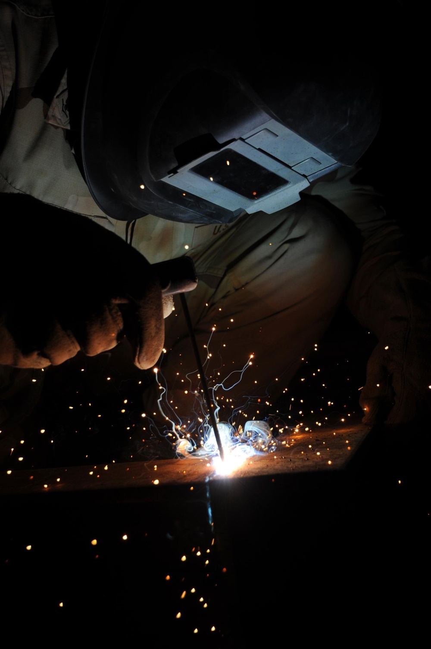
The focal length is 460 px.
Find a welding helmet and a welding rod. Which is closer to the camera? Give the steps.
Welding helmet: at (218, 115), depth ~ 45.5 cm
Welding rod: at (202, 374), depth ~ 52.7 cm
Depths: 45.5 < 52.7
Closer to the camera: welding helmet
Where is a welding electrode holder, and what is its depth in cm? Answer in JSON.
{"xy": [176, 275], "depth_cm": 41.2}
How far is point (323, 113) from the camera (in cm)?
45.5
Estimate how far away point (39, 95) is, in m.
0.59
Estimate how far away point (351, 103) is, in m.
0.47
